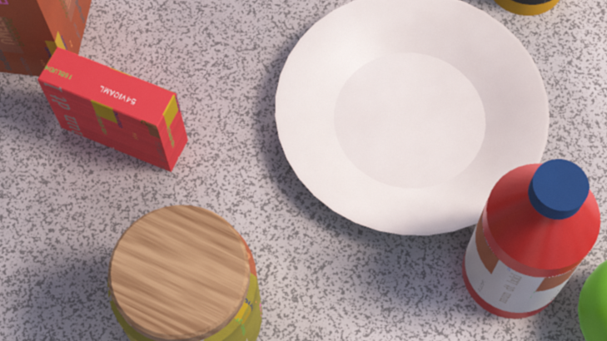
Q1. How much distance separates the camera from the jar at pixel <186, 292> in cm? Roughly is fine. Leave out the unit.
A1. 58

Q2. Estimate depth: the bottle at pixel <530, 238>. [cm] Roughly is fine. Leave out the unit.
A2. 57

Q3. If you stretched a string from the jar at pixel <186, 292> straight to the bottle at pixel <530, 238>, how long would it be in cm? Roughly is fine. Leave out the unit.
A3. 19

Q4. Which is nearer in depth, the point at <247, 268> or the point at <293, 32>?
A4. point at <247, 268>

